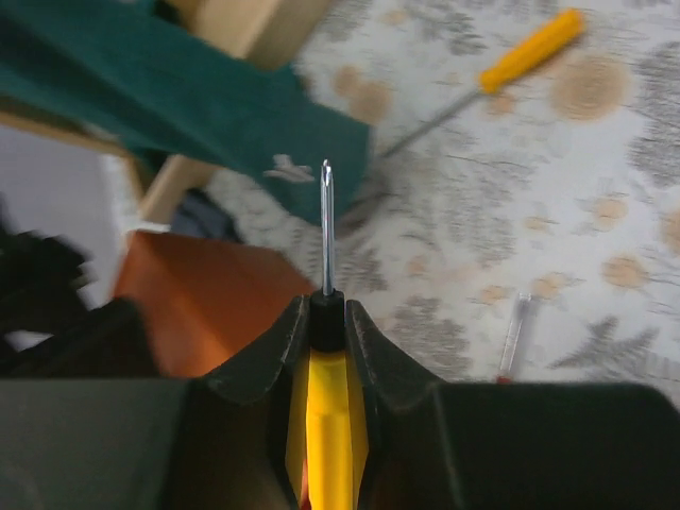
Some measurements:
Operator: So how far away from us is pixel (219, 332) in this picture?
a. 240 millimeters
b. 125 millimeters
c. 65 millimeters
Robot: a
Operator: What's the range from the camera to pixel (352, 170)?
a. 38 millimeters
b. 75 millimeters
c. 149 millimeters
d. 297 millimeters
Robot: d
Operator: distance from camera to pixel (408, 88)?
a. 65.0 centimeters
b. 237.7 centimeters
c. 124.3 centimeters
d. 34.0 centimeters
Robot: d
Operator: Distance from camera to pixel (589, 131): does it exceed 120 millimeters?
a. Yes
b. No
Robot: a
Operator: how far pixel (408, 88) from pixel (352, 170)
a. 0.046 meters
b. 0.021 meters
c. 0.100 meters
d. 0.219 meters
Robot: c
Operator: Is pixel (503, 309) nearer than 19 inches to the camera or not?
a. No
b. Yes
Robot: b
